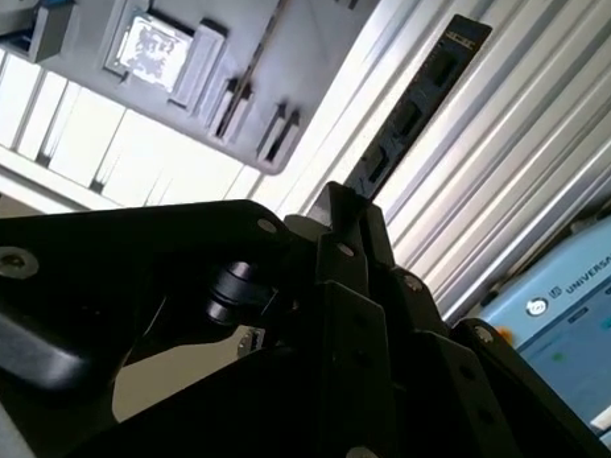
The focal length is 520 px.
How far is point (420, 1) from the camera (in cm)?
32.3
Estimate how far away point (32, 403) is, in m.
0.071
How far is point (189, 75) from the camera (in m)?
0.323
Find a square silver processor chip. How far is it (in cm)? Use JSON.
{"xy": [153, 49], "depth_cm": 31.3}
